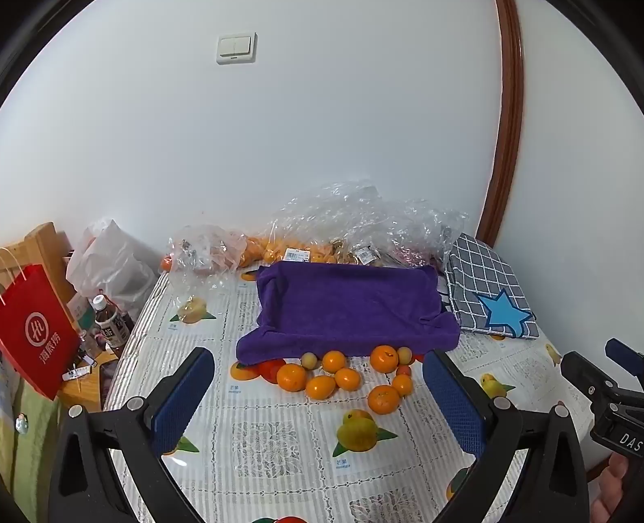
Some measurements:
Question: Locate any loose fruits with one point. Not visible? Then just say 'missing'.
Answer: [344, 374]

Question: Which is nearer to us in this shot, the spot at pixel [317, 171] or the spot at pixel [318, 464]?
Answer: In the depth comparison of the spot at pixel [317, 171] and the spot at pixel [318, 464], the closer one is the spot at pixel [318, 464].

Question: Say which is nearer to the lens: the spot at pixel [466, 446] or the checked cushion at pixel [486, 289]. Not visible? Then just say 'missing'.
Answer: From the camera's viewpoint, the closer of the spot at pixel [466, 446] and the checked cushion at pixel [486, 289] is the spot at pixel [466, 446].

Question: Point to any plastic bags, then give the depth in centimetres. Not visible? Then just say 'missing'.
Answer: [344, 223], 61.5 centimeters

